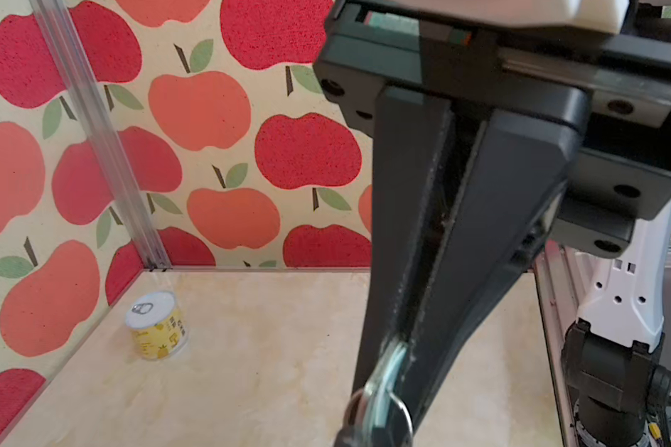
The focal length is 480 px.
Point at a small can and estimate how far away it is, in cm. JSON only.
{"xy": [151, 317], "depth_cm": 69.9}
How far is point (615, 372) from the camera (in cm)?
43.0
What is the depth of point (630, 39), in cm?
11.3
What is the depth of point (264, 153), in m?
0.820
